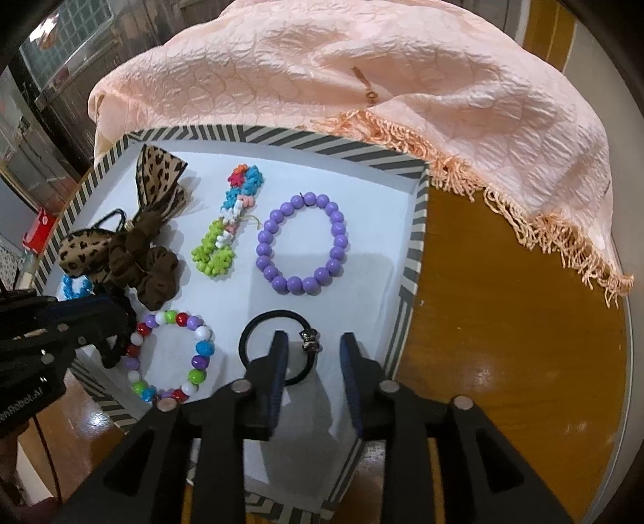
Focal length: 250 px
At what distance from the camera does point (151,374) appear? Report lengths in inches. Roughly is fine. 5 in
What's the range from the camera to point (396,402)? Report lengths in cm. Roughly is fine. 7 cm
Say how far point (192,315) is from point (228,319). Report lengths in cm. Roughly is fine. 3 cm
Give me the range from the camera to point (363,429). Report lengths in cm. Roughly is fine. 7 cm
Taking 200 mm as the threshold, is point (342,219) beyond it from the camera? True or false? False
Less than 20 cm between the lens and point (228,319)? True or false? True
